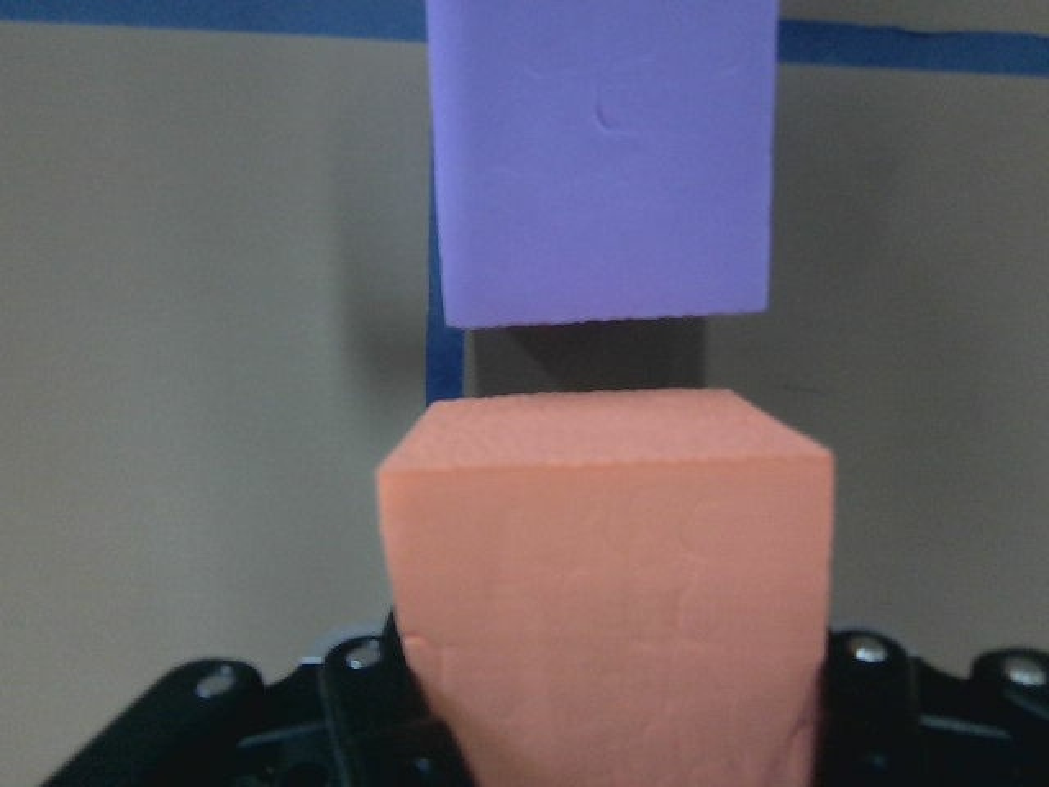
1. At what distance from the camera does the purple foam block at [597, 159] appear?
Depth: 0.132 m.
